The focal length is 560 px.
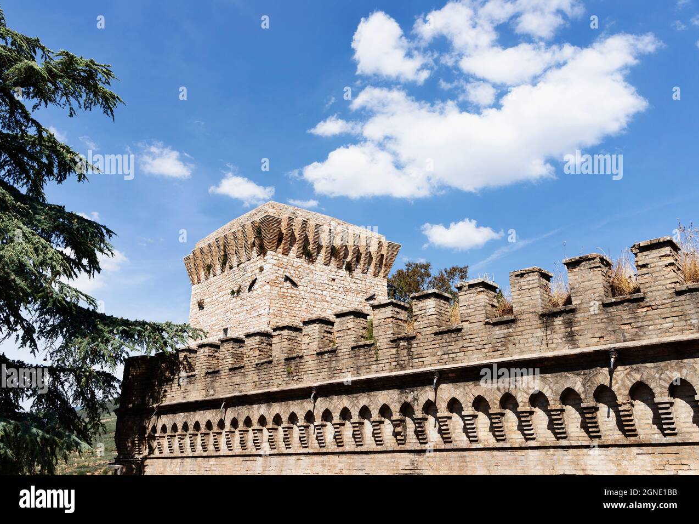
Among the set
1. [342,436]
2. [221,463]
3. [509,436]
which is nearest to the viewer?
[509,436]

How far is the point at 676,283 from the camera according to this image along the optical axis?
7793mm

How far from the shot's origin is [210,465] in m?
13.7

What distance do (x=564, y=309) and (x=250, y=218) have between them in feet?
38.9

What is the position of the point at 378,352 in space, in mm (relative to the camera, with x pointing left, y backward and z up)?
(-563, -10923, -1750)

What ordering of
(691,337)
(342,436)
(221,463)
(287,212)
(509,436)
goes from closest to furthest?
(691,337), (509,436), (342,436), (221,463), (287,212)

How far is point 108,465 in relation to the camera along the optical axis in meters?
16.5

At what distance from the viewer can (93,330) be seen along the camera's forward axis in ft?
47.0

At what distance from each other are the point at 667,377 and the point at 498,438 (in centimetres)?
272

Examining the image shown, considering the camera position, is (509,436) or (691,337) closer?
(691,337)

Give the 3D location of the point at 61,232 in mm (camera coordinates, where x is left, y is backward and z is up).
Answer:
(6991, -13631, 711)

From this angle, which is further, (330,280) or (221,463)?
(330,280)

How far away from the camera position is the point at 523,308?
923 centimetres

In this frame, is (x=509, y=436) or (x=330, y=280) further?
(x=330, y=280)

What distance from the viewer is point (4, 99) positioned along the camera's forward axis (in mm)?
13487

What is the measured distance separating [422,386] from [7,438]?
796 centimetres

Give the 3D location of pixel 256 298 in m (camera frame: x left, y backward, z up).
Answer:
(2.89, -17.46, -1.15)

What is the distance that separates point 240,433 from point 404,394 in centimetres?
477

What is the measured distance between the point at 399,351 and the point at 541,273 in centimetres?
298

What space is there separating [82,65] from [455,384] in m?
11.9

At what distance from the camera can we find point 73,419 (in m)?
14.2

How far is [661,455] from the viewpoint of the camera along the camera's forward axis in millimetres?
7522

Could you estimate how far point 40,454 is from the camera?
36.3ft
